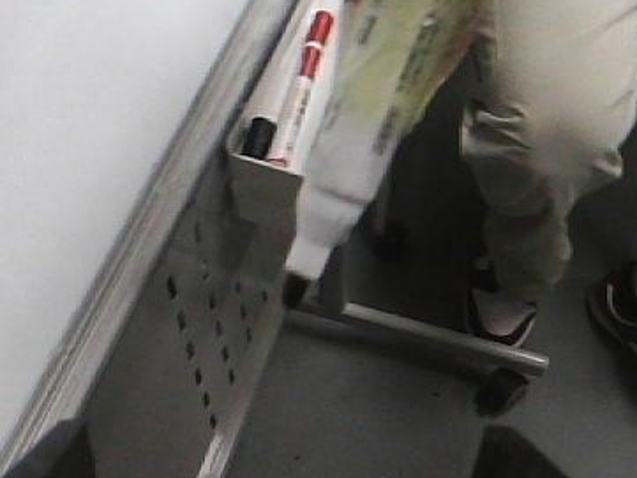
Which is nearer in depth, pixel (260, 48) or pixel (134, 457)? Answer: I'd say pixel (260, 48).
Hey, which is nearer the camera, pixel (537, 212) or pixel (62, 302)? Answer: Pixel (62, 302) sits closer.
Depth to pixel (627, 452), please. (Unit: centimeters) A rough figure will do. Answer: About 115 centimeters.
